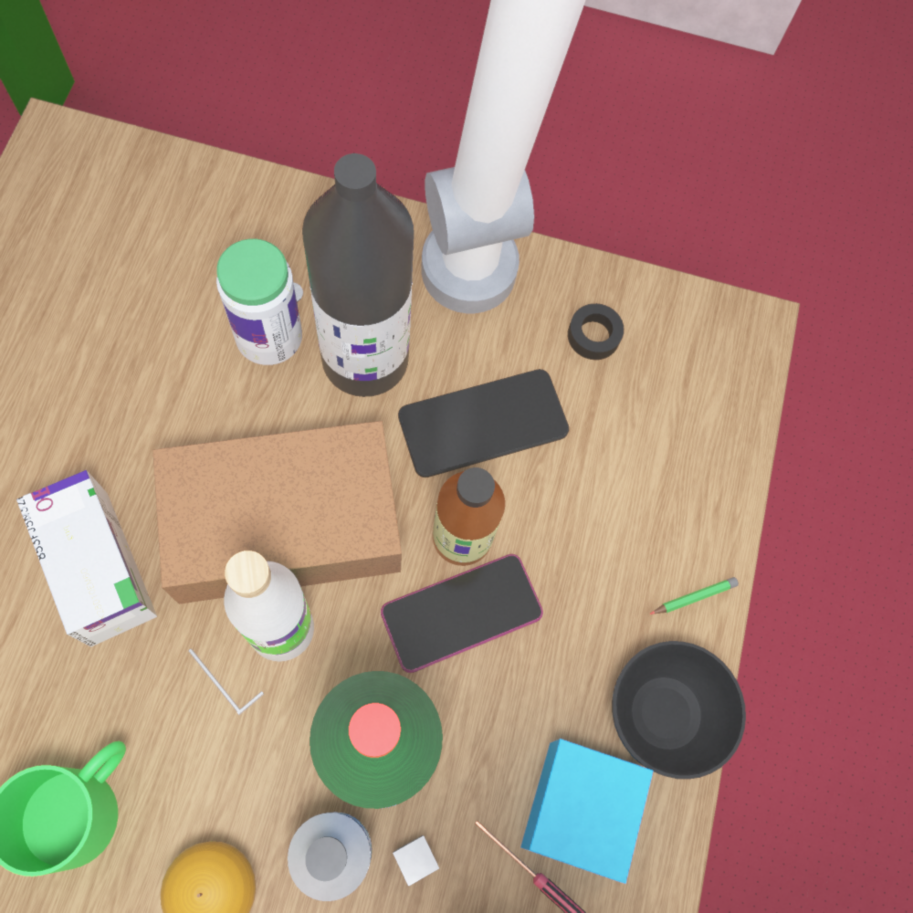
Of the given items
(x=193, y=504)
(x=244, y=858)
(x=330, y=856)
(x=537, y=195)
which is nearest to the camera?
(x=330, y=856)

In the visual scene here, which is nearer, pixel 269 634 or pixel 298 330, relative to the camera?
pixel 269 634

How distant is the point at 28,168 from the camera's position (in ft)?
3.44

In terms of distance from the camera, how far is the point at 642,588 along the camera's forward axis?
939 millimetres

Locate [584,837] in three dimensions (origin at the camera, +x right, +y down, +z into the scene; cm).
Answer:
(10.4, 31.0, 80.6)

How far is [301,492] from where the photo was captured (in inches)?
34.34

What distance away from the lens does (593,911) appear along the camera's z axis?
0.84 meters

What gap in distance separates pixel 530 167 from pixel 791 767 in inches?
53.29

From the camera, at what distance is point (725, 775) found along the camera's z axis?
1.80m

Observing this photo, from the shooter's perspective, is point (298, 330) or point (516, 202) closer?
point (516, 202)

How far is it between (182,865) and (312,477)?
13.04 inches

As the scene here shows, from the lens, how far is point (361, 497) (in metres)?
0.87

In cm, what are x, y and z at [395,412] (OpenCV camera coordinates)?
(-6.0, -4.4, 98.3)

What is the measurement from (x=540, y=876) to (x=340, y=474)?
1.261 ft

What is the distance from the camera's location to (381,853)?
2.779ft

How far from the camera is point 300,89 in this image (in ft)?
7.35

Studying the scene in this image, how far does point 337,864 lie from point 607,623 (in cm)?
33.7

